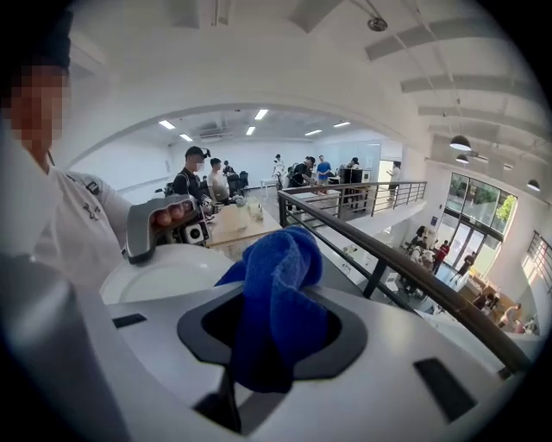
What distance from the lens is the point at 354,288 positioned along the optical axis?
2.133 ft

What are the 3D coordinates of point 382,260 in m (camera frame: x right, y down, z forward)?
(0.557, 0.214, 0.556)

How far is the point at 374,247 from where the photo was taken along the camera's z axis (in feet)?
1.971

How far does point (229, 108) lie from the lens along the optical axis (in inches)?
50.17

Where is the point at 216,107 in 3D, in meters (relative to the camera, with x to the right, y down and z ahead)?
(-0.709, -1.321, 1.175)

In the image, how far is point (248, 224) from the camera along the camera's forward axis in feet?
4.989

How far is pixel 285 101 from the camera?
133.0cm

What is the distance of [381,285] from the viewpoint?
586 mm

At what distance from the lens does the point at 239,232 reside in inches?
53.72

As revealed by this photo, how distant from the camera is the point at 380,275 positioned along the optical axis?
583 millimetres

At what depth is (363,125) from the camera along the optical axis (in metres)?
1.927

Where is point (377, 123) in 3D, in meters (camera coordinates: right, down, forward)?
(2.089, -1.977, 1.923)
